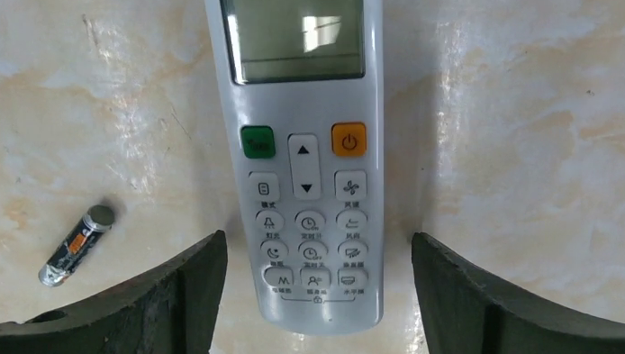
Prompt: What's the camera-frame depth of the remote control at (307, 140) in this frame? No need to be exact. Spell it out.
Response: Four inches

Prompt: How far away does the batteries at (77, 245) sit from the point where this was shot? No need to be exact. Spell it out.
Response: Six inches

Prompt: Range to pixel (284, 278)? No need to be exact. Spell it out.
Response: Five inches

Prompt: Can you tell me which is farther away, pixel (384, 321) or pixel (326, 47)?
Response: Pixel (384, 321)

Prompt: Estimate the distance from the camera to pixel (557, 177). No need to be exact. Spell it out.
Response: Five inches

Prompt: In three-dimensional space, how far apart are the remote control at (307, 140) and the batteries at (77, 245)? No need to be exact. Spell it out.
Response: Four inches

